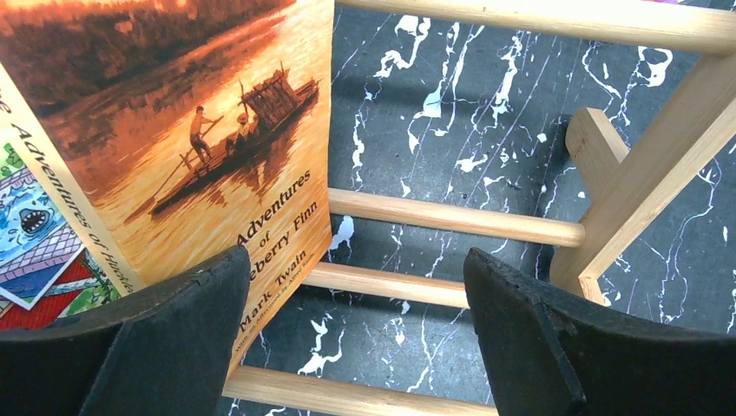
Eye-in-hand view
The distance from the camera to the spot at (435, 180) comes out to 26.4 cm.
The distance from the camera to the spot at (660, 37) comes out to 13.9 cm.
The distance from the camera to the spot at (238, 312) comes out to 13.6 cm.
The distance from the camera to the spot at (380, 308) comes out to 26.5 cm.
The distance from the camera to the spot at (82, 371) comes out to 6.0 cm.
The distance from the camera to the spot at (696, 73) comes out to 15.2 cm.
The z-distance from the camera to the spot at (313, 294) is 26.6 cm.
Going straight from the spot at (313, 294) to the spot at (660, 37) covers 23.0 cm.
